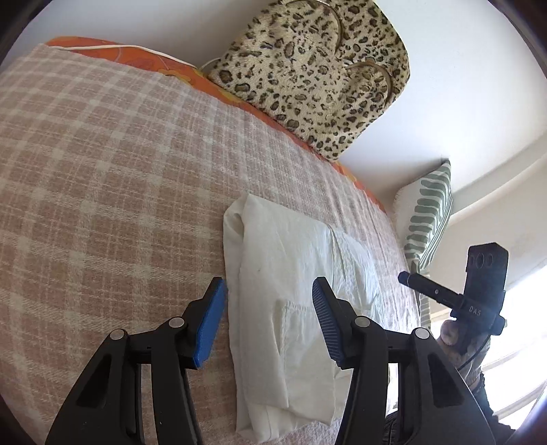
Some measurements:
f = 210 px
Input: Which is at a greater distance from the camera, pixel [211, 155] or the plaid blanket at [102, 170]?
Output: pixel [211, 155]
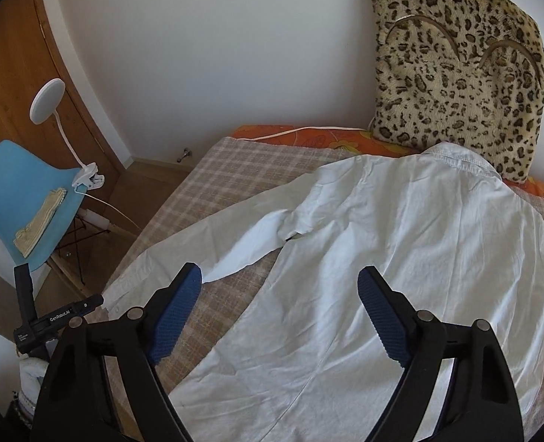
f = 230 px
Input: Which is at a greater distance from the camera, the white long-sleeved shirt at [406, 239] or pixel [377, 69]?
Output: pixel [377, 69]
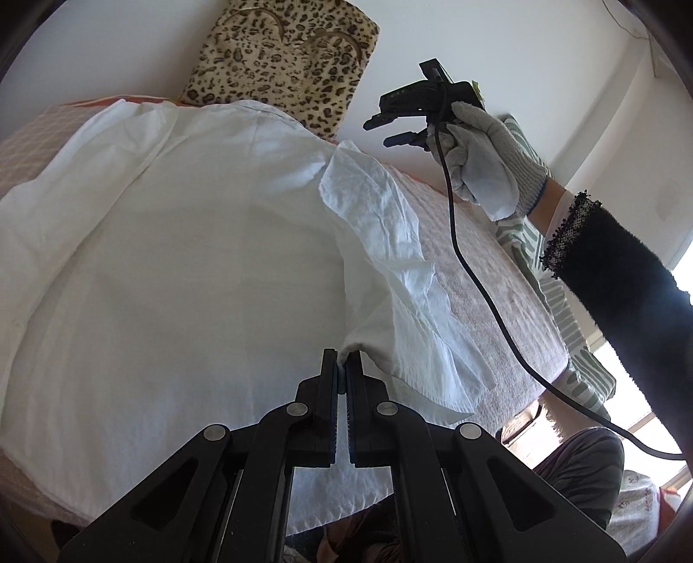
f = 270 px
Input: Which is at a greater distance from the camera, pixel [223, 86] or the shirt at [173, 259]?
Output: pixel [223, 86]
